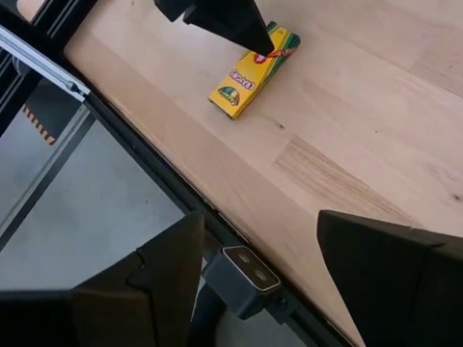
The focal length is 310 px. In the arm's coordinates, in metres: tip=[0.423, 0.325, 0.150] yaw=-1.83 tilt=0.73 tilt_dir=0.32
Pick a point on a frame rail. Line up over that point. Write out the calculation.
Frame rail: pixel (120, 145)
Spot straight below the gripper: (337, 237)
Gap right in the image ≈ -0.235 m
Gap up in the image ≈ 0.106 m
Image right, in the arm's axes = (cos(yaw), sin(yaw)) = (cos(-1.83), sin(-1.83)) = (-0.256, -0.967)
Image up, in the arm's axes = (-sin(yaw), cos(yaw)) = (0.967, -0.256)
Move = gap right × image right + gap up × image up = -0.235 × (-0.256, -0.967) + 0.106 × (0.967, -0.256) = (0.163, 0.200) m
Goal = tip + move = (0.423, 0.325) + (0.163, 0.200) = (0.586, 0.525) m
Length of the move = √(0.163² + 0.200²) = 0.258 m
Already lined up (within 0.02 m)? 0.258 ≥ 0.02, so no
